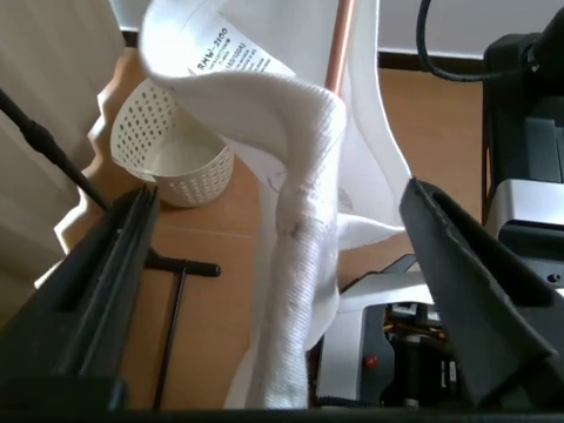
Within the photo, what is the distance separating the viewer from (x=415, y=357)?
39.22 inches

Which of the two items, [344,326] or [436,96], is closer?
[344,326]

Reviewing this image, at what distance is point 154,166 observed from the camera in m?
1.35

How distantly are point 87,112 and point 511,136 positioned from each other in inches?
51.78

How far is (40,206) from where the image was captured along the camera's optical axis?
1125 mm

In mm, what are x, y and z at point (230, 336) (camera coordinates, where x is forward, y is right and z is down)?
(1195, -164, 395)

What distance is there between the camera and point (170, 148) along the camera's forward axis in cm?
139.9

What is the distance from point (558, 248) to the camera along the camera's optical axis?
1.446 feet

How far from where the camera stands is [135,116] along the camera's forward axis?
1.22 meters

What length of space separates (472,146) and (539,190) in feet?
3.68

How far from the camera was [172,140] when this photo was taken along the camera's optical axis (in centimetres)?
140.4

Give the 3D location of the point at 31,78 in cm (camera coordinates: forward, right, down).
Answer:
(99.0, -68.9, -36.7)

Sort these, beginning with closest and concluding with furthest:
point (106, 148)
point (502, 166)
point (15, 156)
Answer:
point (502, 166), point (15, 156), point (106, 148)

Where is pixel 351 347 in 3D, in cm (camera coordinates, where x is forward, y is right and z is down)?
(97.9, 17.3, 34.2)

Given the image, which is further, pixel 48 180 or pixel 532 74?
pixel 48 180

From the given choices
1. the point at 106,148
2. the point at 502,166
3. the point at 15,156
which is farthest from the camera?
the point at 106,148

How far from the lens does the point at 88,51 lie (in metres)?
1.29

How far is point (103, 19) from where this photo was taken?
1.37 m

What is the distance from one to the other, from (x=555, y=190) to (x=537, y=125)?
0.09 meters

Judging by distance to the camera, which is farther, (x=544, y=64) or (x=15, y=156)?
(x=15, y=156)

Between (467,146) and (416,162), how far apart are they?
0.21 metres

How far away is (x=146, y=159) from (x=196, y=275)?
17.53 inches

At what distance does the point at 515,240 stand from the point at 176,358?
40.13 inches
